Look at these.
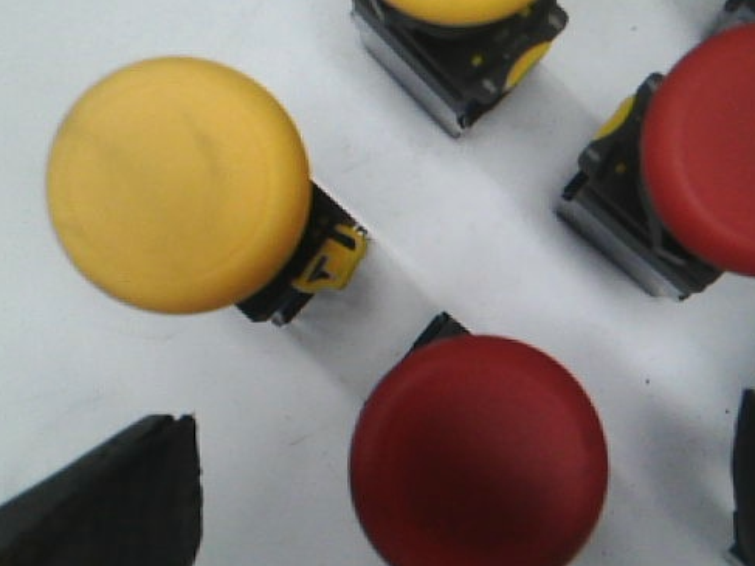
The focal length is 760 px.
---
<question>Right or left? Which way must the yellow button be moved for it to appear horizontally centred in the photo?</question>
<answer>Right</answer>
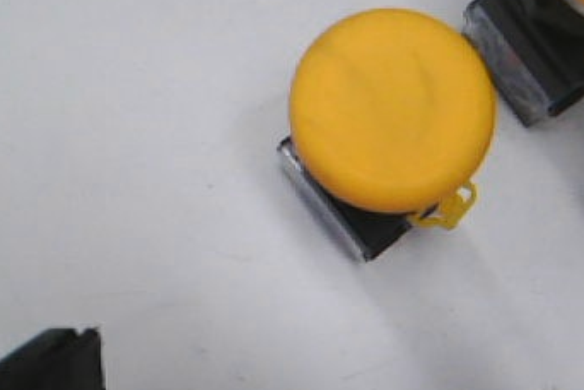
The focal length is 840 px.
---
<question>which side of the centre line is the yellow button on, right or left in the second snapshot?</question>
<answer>Right</answer>
